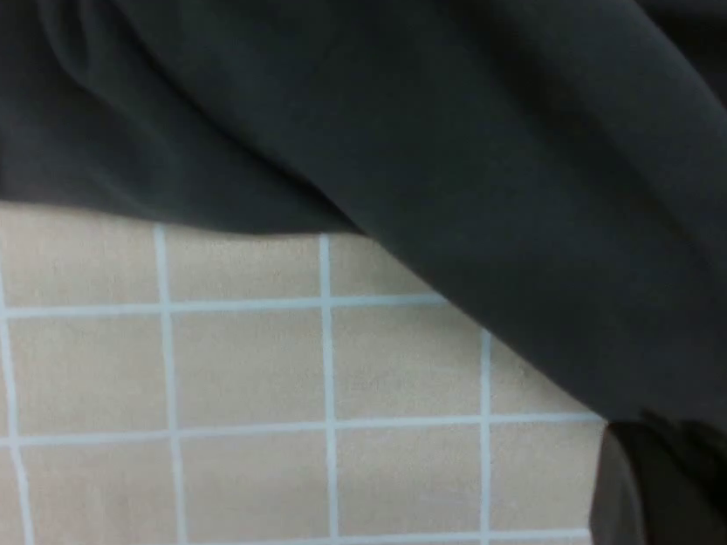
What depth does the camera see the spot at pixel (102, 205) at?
22 centimeters.
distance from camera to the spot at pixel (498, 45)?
20 centimeters.
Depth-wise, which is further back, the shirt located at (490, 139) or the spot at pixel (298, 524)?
The spot at pixel (298, 524).
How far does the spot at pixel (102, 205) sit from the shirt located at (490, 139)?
11 centimeters.
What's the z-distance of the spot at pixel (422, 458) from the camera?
24 centimeters.
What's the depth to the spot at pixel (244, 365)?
24 centimeters.
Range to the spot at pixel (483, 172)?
21 centimeters.
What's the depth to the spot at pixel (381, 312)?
23 centimeters.
